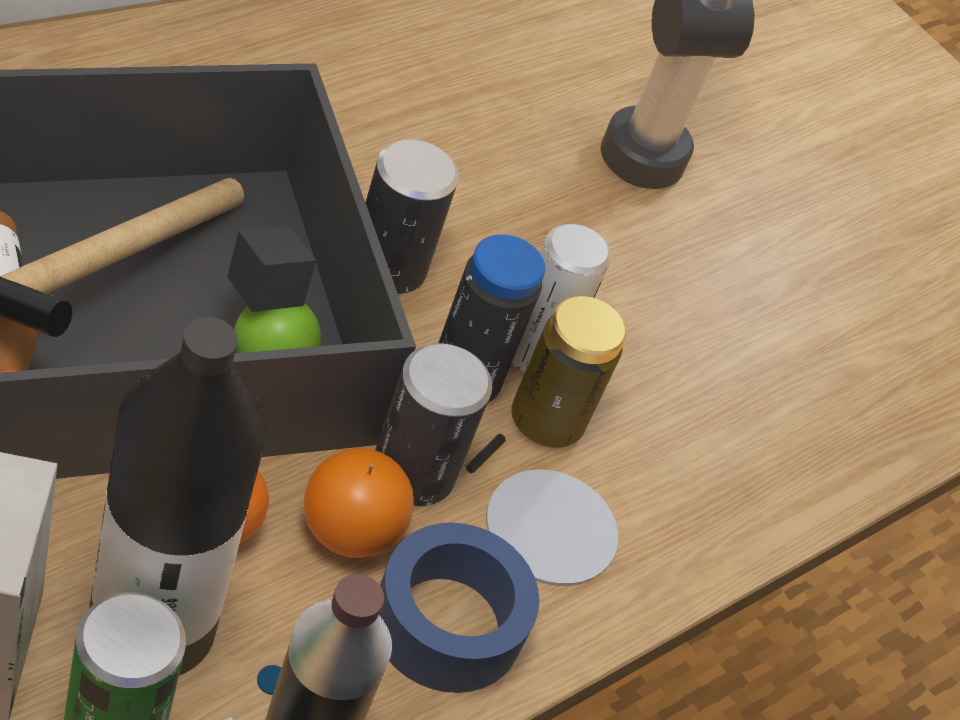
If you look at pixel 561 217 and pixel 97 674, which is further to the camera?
pixel 561 217

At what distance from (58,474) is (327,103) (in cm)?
37.1

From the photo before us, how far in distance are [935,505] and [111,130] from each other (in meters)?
1.56

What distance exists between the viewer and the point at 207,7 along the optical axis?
5.387 ft

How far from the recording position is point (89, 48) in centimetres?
156.9

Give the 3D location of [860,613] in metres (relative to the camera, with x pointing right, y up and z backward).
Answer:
(0.522, -0.348, -2.430)

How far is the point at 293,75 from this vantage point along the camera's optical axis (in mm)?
1441

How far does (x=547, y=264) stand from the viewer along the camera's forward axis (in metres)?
1.36

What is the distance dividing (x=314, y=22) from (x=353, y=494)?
592mm

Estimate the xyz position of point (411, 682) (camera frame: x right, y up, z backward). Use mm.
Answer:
(-48, -226, -1243)

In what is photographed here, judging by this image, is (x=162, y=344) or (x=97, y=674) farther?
(x=162, y=344)

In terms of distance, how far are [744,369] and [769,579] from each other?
213 millimetres

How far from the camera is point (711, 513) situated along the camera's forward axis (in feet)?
4.62

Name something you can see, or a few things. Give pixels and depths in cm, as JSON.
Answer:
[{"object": "jar", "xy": [495, 303], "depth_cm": 131.7}, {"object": "coin", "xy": [268, 678], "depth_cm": 121.5}]

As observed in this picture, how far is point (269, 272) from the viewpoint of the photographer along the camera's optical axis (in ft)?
4.28

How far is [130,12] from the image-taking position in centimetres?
161.2

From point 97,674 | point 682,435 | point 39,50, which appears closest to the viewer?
point 97,674

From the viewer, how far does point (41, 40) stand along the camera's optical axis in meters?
1.56
